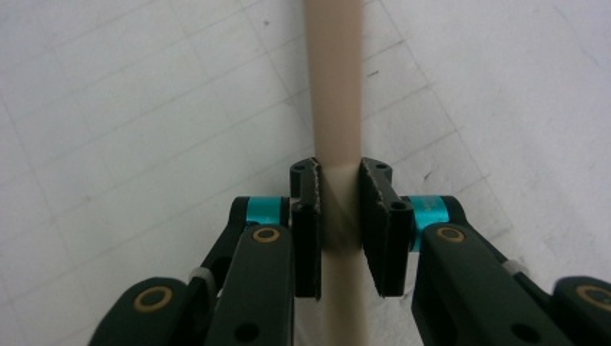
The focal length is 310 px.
Query: Tell me the distance between the camera and the surface at (x=467, y=38). (in mm)
Result: 116
Query: What is the depth value of the pale shaft at (x=336, y=108) (mm)?
Result: 90
Query: Checking: how far is the surface at (x=372, y=48) from my camera right now (mm)?
Result: 116
Query: I'm trying to tell which is farther from the camera, the surface at (x=79, y=222) or the surface at (x=254, y=231).
Result: surface at (x=79, y=222)
Query: Along the viewing direction, how far away is the surface at (x=202, y=97) (mm)?
Result: 113
Query: Give me the direct distance from the pale shaft at (x=336, y=108) to the surface at (x=444, y=56). (in mm)
Result: 56
Query: How far does the camera sit from the surface at (x=235, y=111) (mm)?
Result: 113
